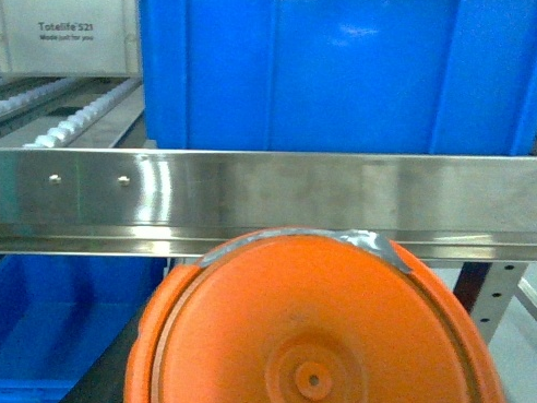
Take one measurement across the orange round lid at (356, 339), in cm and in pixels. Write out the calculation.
True span ≈ 5.2 cm
Opposite edges: (139, 339), (480, 339)
Span in pixels = 480 - 139 = 341 px
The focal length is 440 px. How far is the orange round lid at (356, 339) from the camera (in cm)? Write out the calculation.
Depth = focal length · true span / span in pixels = 440 · 5.2 / 341 = 6.7 cm
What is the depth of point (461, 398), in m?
0.064
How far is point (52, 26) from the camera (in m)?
0.938
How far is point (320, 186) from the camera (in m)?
0.353
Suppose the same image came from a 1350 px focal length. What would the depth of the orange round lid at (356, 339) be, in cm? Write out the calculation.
Depth = focal length · true span / span in pixels = 1350 · 5.2 / 341 = 20.6 cm
